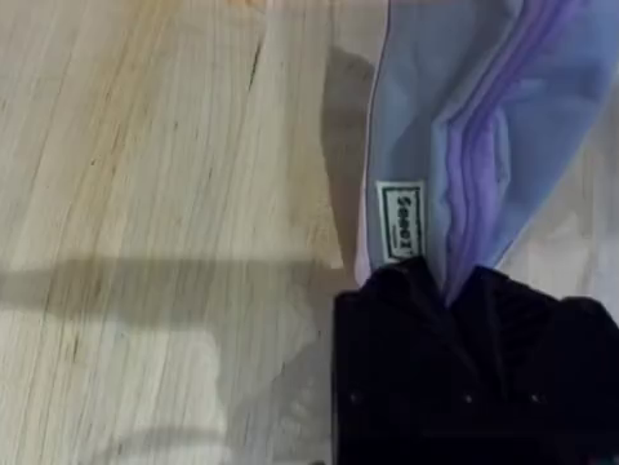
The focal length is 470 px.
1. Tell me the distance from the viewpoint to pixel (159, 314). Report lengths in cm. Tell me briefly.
Close to 23.3 cm.
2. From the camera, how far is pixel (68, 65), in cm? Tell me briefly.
About 24.7 cm.
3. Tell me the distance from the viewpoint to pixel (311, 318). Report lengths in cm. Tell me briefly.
24.8 cm, roughly.
